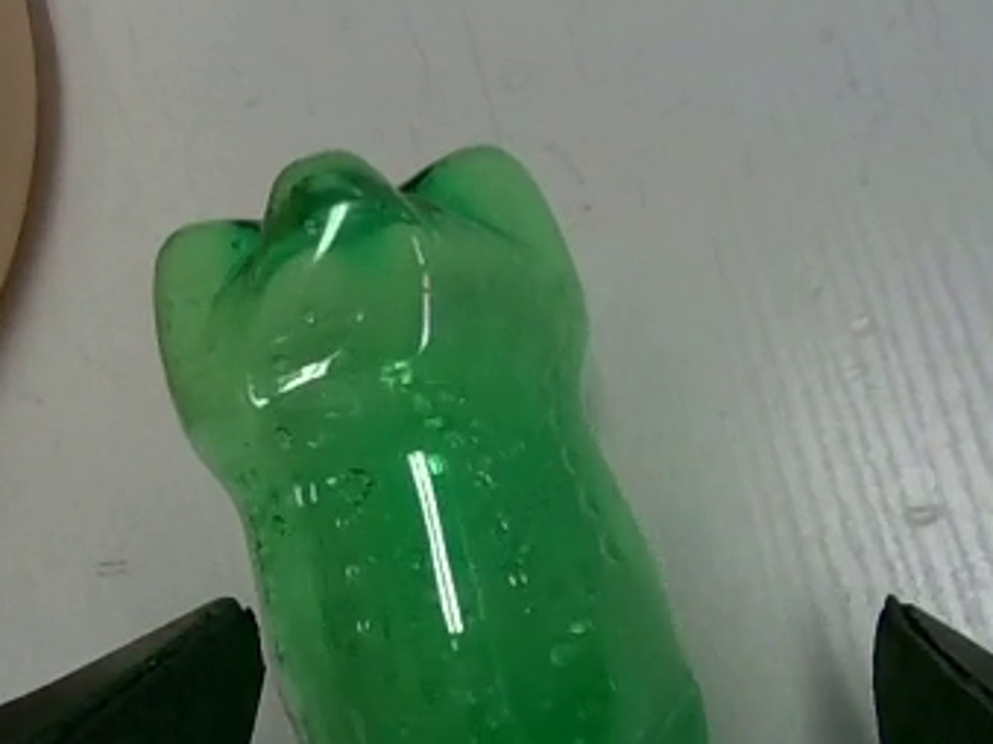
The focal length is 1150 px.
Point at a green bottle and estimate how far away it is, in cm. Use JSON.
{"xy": [373, 347], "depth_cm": 15.1}
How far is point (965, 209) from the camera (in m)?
0.204
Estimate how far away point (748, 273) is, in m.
0.209
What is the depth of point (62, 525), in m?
0.224
